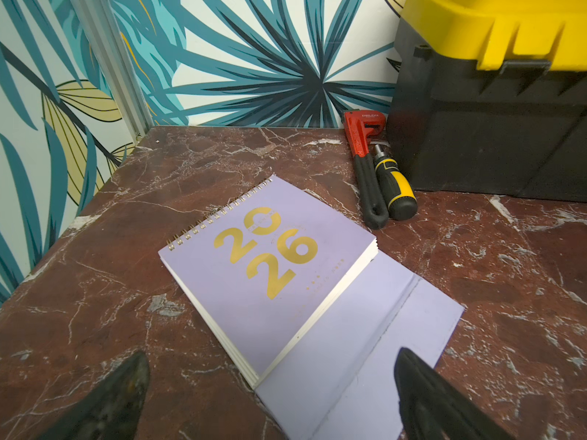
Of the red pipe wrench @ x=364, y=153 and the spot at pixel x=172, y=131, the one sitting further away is the spot at pixel x=172, y=131.
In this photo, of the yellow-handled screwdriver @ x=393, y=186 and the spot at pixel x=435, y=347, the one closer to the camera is the spot at pixel x=435, y=347.
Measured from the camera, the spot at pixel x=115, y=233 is 24.4 cm away.
